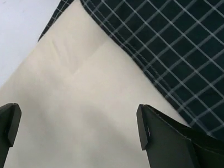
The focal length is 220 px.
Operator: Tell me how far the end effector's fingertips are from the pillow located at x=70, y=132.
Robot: 0.169 m.
